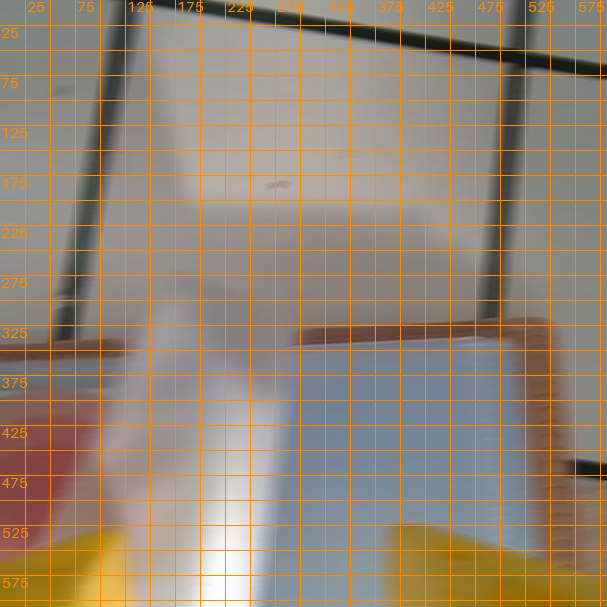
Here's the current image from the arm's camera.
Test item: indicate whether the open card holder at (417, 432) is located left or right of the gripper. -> Right.
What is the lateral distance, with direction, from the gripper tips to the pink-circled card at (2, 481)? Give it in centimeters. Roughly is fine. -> 6 centimetres left.
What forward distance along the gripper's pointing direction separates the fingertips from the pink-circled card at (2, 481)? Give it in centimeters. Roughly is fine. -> About 3 centimetres.
